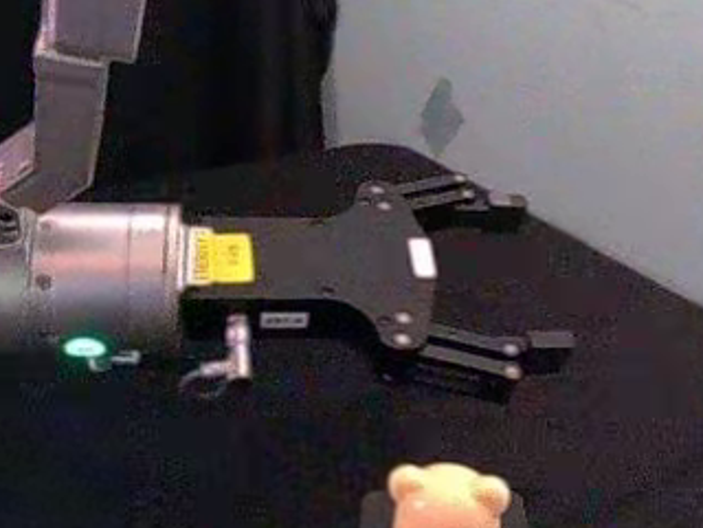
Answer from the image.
Is the bear knob out past 4 inches from the camera? If something is missing from the image, reply not visible.
yes
What's the z-distance of the spot at pixel (631, 388) from the camera?
That's 19.2 inches.
